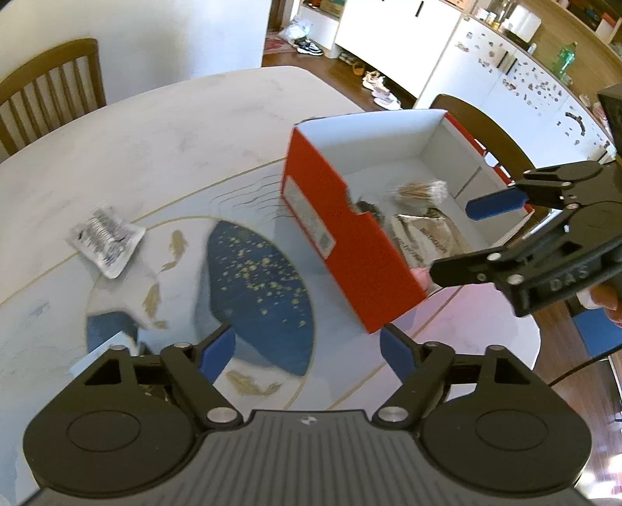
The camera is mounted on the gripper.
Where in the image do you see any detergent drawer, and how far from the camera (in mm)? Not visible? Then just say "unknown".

unknown

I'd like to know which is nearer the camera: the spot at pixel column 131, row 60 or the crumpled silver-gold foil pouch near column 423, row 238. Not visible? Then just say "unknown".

That would be the crumpled silver-gold foil pouch near column 423, row 238.

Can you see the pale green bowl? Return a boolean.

False

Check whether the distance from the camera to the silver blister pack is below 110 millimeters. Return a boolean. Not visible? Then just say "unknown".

False

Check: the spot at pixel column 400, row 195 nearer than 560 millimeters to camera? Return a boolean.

True

